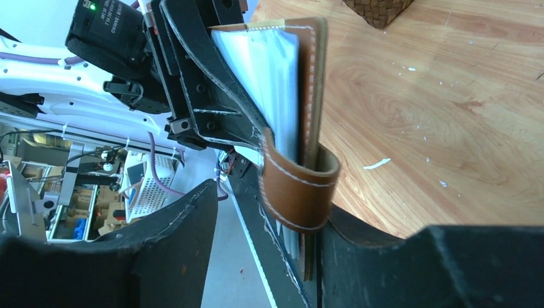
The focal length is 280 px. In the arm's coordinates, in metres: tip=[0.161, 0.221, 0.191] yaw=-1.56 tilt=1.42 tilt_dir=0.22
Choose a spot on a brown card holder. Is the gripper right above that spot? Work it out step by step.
Brown card holder: pixel (297, 185)
Where the gripper would land: (424, 222)
Error right in the image ≈ 0.064 m (as if seen from straight overhead; perspective puts the point's pixel left of the landing spot)
Error up in the image ≈ -0.022 m (as if seen from straight overhead; perspective puts the point's pixel above the landing spot)
Image right, in the arm's axes = (cos(yaw), sin(yaw)) = (cos(-1.56), sin(-1.56)) = (0.011, -1.000)
Image up, in the arm's axes = (-sin(yaw), cos(yaw)) = (1.000, 0.011)
Move = error right · image right + error up · image up = 0.064 · (0.011, -1.000) + (-0.022) · (1.000, 0.011) = (-0.021, -0.064) m
Target = tip + move = (0.161, 0.221) + (-0.021, -0.064) = (0.140, 0.157) m
Distance to move = √((-0.021)² + (-0.064)²) = 0.067 m
Lined up (within 0.02 m)? 0.067 ≥ 0.02, so no
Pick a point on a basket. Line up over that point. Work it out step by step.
Basket: pixel (382, 18)
Where the gripper would land: (424, 222)
Error right in the image ≈ 0.016 m (as if seen from straight overhead; perspective puts the point's pixel left of the landing spot)
Error up in the image ≈ 0.229 m
Image right, in the arm's axes = (cos(yaw), sin(yaw)) = (cos(-1.56), sin(-1.56)) = (0.011, -1.000)
Image up, in the arm's axes = (-sin(yaw), cos(yaw)) = (1.000, 0.011)
Move = error right · image right + error up · image up = 0.016 · (0.011, -1.000) + 0.229 · (1.000, 0.011) = (0.229, -0.013) m
Target = tip + move = (0.161, 0.221) + (0.229, -0.013) = (0.390, 0.208) m
Distance to move = √(0.229² + (-0.013)²) = 0.229 m
Lined up already (within 0.02 m)? 0.229 ≥ 0.02, so no
